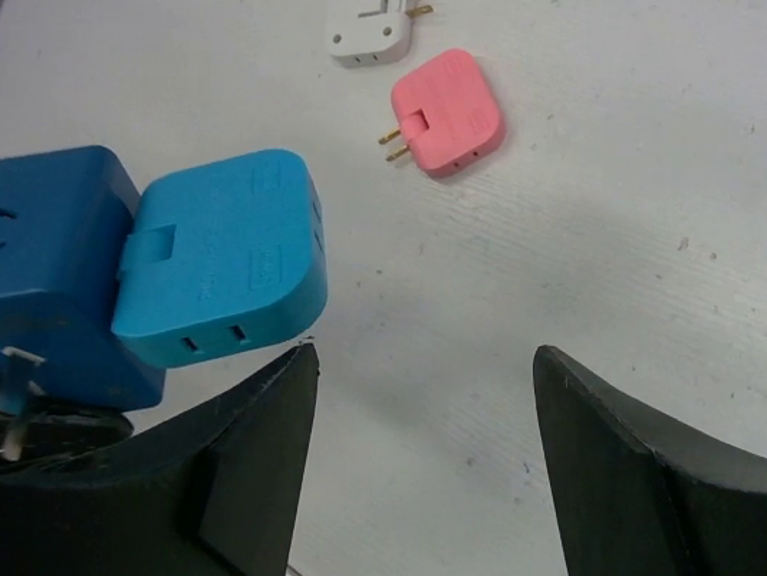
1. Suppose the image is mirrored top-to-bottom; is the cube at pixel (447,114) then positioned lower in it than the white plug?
no
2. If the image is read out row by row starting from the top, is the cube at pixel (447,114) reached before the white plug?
no
